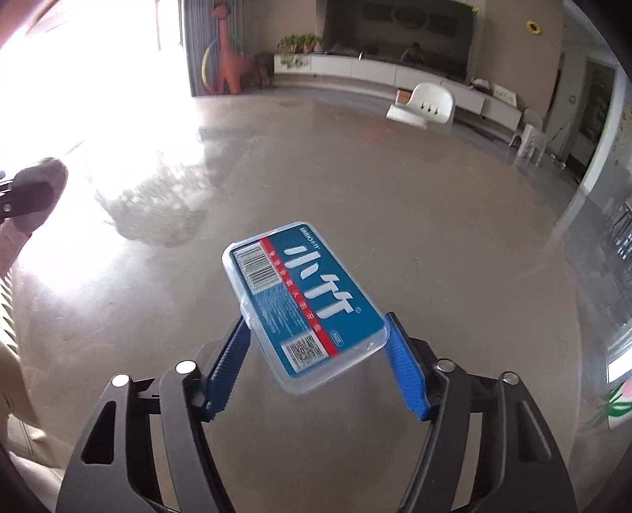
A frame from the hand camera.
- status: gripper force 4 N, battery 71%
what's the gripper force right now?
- the gripper force is 4 N.
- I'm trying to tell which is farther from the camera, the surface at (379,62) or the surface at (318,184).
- the surface at (379,62)
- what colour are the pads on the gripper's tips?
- bright blue
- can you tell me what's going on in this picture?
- a black gripper is holding a small clear plastic case with a blue and red label above a shiny greyish-brown floor, with a tv, a long white cabinet and a white chair in the background.
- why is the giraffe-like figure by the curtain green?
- it isn't green, it's a reddish-orange colour.
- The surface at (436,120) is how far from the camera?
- 0.998 m
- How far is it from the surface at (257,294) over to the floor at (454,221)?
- 0.212 m
